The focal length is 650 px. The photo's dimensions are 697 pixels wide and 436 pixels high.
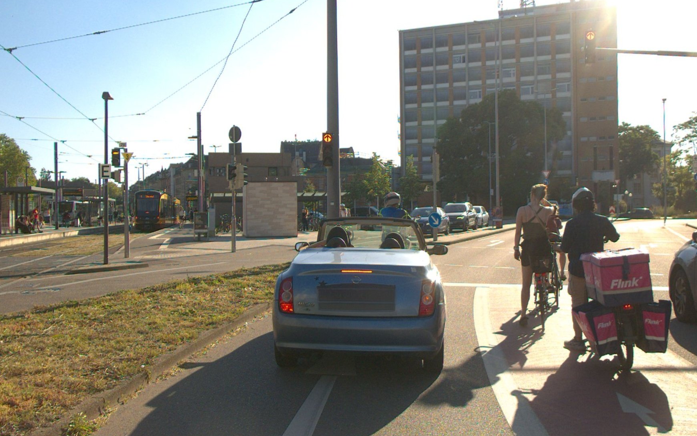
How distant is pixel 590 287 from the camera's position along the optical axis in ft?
23.5

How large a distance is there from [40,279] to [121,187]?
6366 mm

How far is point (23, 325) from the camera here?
7.82 metres

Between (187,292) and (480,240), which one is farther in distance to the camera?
(480,240)

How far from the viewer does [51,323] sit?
26.1ft

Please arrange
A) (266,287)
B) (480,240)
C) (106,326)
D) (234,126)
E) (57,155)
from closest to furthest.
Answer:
(106,326)
(266,287)
(234,126)
(480,240)
(57,155)

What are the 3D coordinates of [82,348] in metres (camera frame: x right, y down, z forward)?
(-2.66, 1.24, 6.50)

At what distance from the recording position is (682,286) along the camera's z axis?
9.24 meters

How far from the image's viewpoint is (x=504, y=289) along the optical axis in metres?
12.4

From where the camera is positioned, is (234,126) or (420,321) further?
(234,126)

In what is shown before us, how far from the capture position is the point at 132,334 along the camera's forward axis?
7.17m

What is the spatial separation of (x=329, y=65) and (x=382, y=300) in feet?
37.8

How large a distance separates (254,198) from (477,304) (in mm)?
25041

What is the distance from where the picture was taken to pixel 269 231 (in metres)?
34.5

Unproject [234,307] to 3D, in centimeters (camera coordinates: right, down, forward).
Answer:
(-161, 121, 921)

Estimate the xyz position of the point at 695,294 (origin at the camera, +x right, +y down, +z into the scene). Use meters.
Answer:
(4.73, 0.99, 8.81)

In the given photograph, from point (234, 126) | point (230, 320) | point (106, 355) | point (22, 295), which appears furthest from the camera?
point (234, 126)

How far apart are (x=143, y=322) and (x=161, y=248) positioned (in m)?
18.8

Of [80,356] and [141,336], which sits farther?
[141,336]

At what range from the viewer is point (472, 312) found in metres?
9.64

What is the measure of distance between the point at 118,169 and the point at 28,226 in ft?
90.4

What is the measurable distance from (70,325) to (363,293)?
12.8 ft

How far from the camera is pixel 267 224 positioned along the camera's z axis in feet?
113
